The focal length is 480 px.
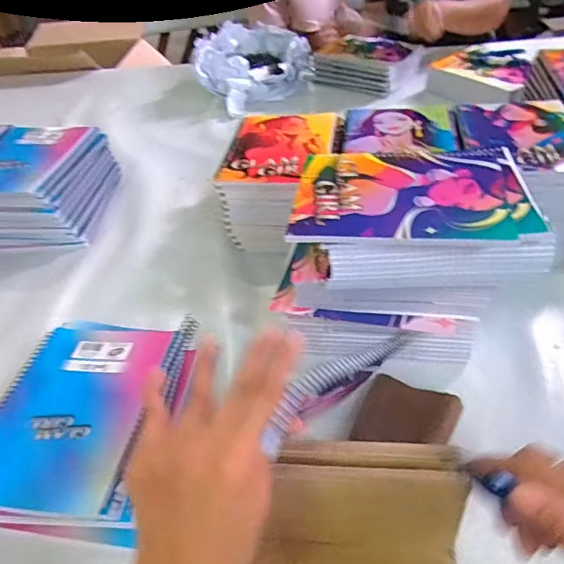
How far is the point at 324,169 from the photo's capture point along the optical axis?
51.8cm

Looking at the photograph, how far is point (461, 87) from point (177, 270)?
716 mm

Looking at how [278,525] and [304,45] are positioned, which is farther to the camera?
[304,45]

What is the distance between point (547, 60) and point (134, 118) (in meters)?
0.865

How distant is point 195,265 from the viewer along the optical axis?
2.278 ft

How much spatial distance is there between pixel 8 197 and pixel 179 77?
75.4cm

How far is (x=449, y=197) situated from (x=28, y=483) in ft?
1.502

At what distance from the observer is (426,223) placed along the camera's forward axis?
1.413 feet

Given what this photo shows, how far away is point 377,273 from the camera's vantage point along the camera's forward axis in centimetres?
45.3

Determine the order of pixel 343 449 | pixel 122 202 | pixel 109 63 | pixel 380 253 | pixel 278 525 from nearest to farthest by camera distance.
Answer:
1. pixel 343 449
2. pixel 278 525
3. pixel 380 253
4. pixel 122 202
5. pixel 109 63

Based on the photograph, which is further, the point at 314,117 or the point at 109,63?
the point at 109,63

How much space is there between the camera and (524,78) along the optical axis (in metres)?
0.937

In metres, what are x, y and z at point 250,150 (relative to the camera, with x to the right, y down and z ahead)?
(-0.045, -0.188, 0.694)

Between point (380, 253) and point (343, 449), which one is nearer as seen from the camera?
point (343, 449)

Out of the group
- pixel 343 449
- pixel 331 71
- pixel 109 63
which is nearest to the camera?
pixel 343 449

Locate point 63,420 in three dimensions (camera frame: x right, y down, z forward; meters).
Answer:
(-0.206, 0.131, 0.458)

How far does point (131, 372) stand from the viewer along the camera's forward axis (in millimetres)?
492

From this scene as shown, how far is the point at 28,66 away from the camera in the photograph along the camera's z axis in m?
1.420

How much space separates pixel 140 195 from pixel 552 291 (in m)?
0.657

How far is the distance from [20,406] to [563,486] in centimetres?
46.0

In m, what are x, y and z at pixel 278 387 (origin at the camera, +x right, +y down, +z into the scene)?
(-0.002, 0.061, 0.280)

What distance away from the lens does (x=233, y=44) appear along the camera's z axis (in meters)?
1.158

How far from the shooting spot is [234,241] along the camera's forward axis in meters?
0.705
